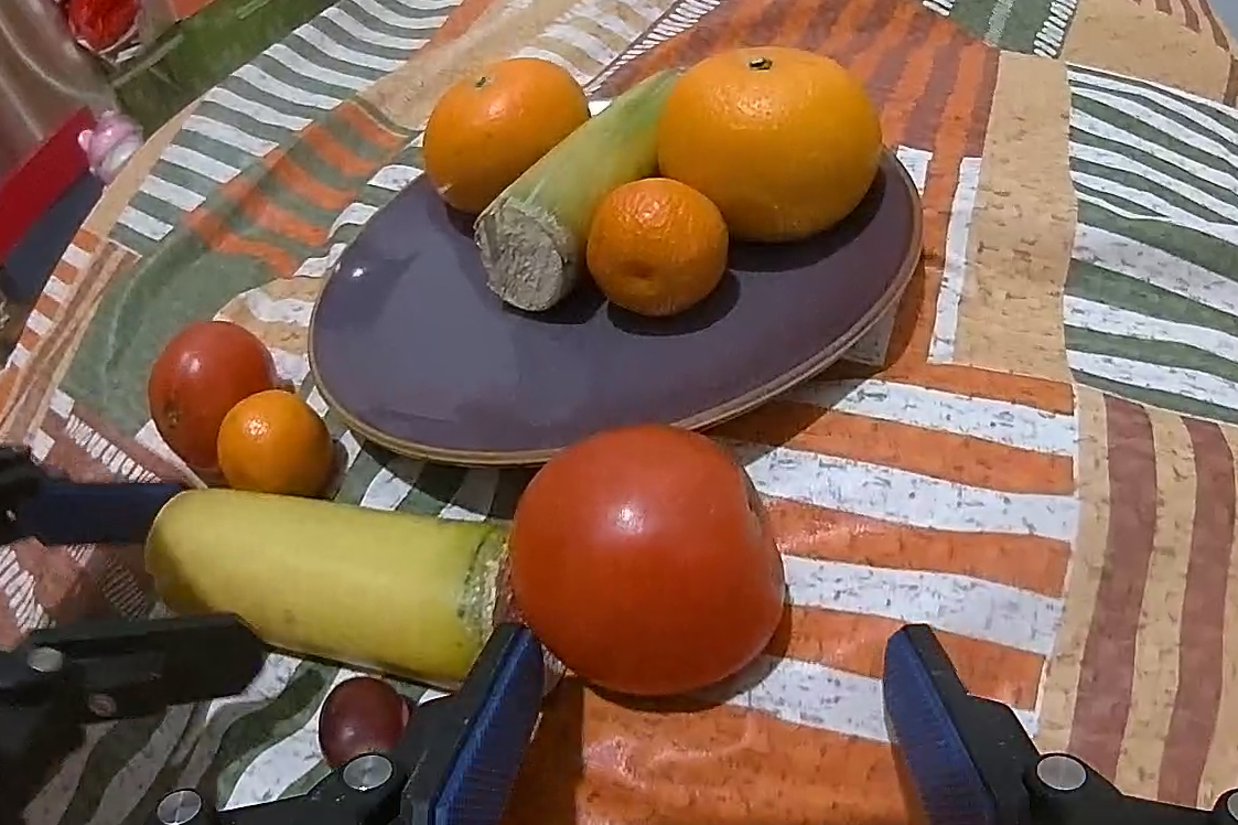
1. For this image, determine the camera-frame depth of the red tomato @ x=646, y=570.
Estimated at 10.6 centimeters.
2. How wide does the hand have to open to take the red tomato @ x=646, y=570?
About 4.5 centimeters, judging by the image.
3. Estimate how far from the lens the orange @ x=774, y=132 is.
It's 16.2 centimeters away.
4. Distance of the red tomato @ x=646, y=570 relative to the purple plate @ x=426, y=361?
About 11.7 centimeters, straight-line.
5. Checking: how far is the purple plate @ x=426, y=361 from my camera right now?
Roughly 18.4 centimeters from the viewpoint.
